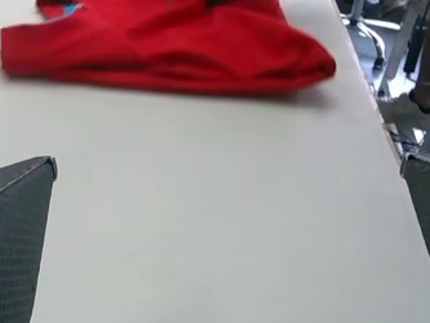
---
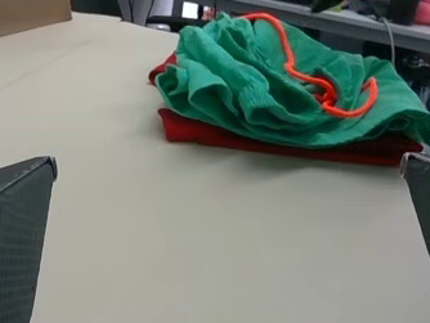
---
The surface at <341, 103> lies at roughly 47.7cm from the camera.
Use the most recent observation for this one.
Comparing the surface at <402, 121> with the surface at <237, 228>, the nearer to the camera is the surface at <237, 228>.
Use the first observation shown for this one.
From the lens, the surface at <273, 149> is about 30.2cm away.
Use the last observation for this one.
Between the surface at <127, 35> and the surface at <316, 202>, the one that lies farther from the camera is the surface at <127, 35>.
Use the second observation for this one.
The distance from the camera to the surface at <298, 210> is 37.3cm.
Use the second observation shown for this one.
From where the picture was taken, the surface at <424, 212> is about 9.9cm away.
